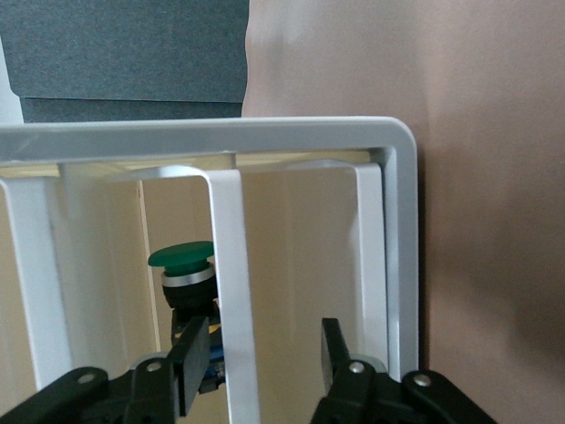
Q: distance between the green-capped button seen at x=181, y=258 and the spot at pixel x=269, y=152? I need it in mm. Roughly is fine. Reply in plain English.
The distance from the green-capped button seen at x=181, y=258 to the spot at pixel x=269, y=152 is 82 millimeters.

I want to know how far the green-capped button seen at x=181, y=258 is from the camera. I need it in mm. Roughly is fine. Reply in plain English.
The green-capped button seen at x=181, y=258 lies at roughly 185 millimeters from the camera.

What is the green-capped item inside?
A compartment of the pale, grey-rimmed container.

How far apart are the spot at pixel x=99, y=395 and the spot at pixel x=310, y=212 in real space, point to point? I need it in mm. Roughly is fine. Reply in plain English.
The segment joining the spot at pixel x=99, y=395 and the spot at pixel x=310, y=212 has a length of 161 millimeters.

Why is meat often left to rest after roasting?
Resting helps the meat keep more of its juices when it is sliced.

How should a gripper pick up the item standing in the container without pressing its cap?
Grip it by the sides of its body.

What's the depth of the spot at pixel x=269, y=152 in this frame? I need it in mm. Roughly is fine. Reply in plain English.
In this image, the depth of the spot at pixel x=269, y=152 is roughly 137 millimeters.

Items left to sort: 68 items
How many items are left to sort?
68 items

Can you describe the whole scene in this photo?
A pale, open container with a grey rim and white dividers sits beside a brownish-pink surface, with a dark grey panel at the top left. Inside one compartment is a push button with a wide green cap and a black body. Two black gripper fingers reach in from the bottom edge.

